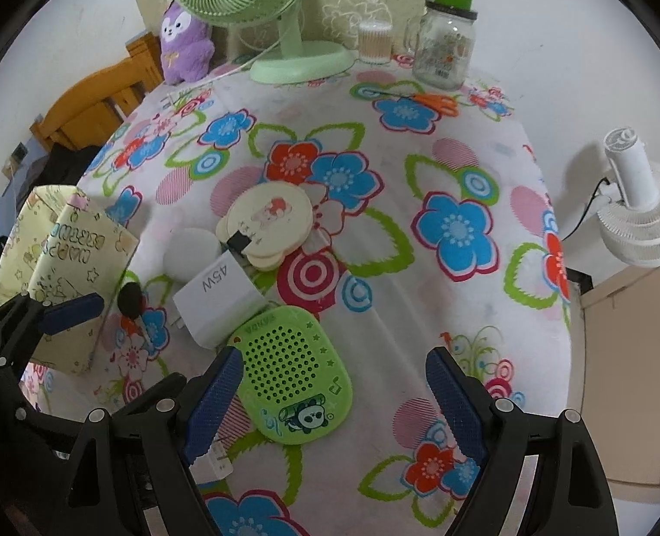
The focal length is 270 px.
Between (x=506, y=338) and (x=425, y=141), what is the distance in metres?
0.21

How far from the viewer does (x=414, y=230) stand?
0.21m

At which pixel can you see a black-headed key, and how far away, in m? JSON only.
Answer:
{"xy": [131, 299], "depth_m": 0.193}

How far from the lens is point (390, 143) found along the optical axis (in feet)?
0.82

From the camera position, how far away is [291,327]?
173mm

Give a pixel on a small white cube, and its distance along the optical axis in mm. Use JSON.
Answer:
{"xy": [213, 460], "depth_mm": 125}

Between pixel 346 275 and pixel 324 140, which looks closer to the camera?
pixel 346 275

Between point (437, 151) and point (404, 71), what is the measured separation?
0.21 metres

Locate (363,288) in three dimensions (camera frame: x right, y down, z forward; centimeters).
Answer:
(2.4, 1.5, 18.8)

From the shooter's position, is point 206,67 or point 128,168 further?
point 206,67

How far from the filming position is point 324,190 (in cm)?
22.6

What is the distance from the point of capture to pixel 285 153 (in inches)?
9.93

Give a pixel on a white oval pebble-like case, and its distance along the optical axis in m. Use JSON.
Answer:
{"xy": [191, 251], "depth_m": 0.194}

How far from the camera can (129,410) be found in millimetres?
84

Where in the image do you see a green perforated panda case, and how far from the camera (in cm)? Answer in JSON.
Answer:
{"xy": [294, 374], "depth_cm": 16.0}

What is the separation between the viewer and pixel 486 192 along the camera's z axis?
220 mm

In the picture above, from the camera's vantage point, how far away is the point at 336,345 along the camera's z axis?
0.17 m

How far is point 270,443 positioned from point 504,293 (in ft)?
0.68

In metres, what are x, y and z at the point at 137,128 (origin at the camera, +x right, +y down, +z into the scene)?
(-0.341, -0.252, 0.332)

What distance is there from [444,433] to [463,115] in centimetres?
35.4

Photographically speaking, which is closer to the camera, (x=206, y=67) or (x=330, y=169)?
(x=330, y=169)
